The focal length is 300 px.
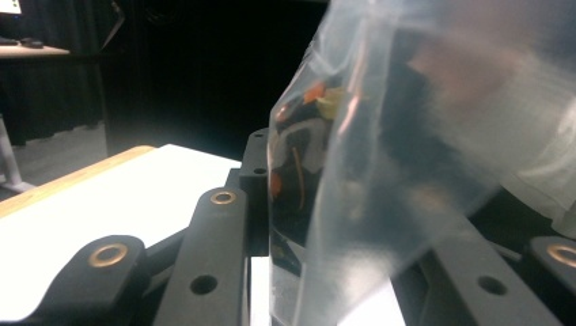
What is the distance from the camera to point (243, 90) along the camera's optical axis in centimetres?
113.5

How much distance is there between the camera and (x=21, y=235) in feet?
1.169

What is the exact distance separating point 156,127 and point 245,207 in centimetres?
152.2

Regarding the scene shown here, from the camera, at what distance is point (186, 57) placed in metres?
1.269

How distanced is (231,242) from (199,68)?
130.7cm

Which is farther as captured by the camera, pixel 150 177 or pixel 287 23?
pixel 287 23

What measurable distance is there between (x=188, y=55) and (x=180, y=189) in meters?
0.957

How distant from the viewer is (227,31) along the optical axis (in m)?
1.118

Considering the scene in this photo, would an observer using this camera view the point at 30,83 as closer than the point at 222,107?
No

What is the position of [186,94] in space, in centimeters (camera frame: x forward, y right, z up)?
(131.9, -45.4, 30.9)

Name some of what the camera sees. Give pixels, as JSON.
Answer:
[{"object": "bag", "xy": [379, 169]}]

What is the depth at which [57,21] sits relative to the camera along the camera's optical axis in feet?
6.270

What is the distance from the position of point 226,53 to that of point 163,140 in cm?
59.4

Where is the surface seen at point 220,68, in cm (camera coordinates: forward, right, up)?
(117.8, -27.0, 37.9)

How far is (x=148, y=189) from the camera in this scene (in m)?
0.480

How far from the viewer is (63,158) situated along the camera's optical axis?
1848 mm

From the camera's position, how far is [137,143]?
57.20 inches

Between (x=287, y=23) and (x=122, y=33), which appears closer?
(x=287, y=23)
